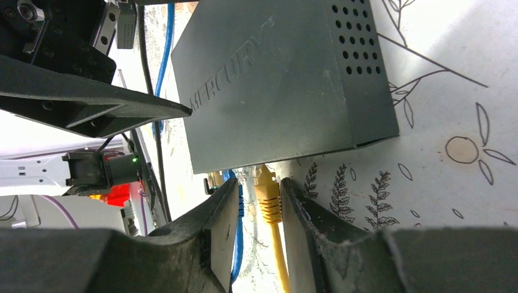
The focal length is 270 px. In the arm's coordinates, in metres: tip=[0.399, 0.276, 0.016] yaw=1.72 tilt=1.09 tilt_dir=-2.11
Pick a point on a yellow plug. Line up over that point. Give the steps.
Yellow plug: at (265, 184)
Spot straight below the gripper: (260, 181)
Offset right in the picture ≈ 0.007 m
Offset up in the picture ≈ 0.001 m
Picture right, in the arm's axes = (cos(yaw), sin(yaw)) = (cos(1.72), sin(1.72)) = (-0.149, 0.989)
Picture up, in the arm's axes = (-sin(yaw), cos(yaw)) = (-0.989, -0.149)
Move = offset right · picture right + offset up · picture up = 0.007 · (-0.149, 0.989) + 0.001 · (-0.989, -0.149) = (-0.002, 0.007) m
New position = tip + move = (0.399, 0.276) + (-0.002, 0.007) = (0.397, 0.283) m
Distance to move = √((-0.002)² + 0.007²) = 0.007 m
Lined up to begin with (within 0.02 m)? 0.007 < 0.02, so yes
